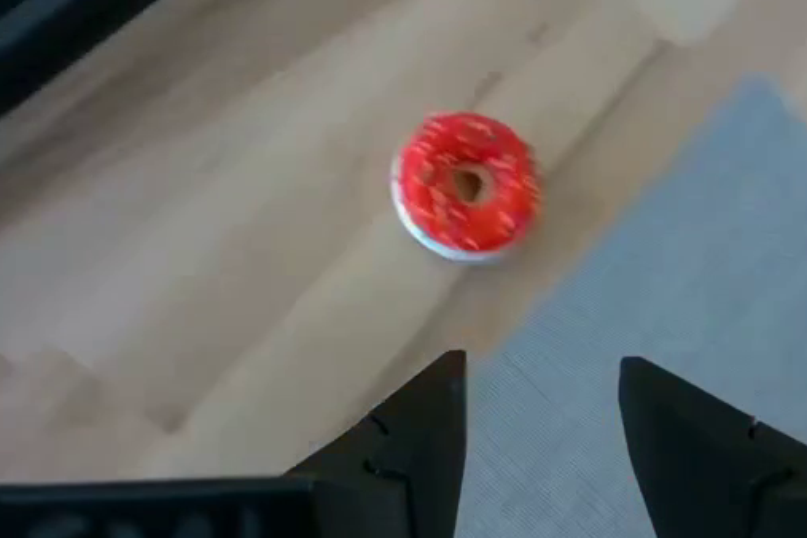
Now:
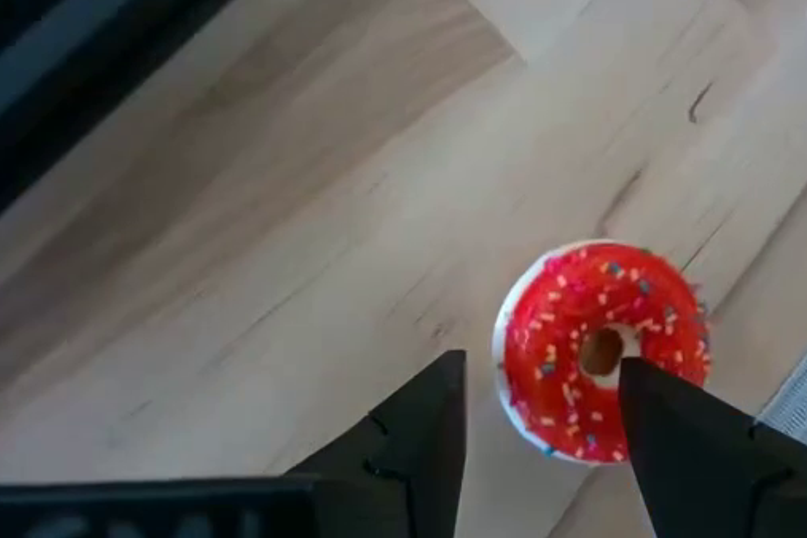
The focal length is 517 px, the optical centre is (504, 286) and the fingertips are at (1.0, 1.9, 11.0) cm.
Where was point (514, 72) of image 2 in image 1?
[398, 14]
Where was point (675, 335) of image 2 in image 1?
[513, 171]
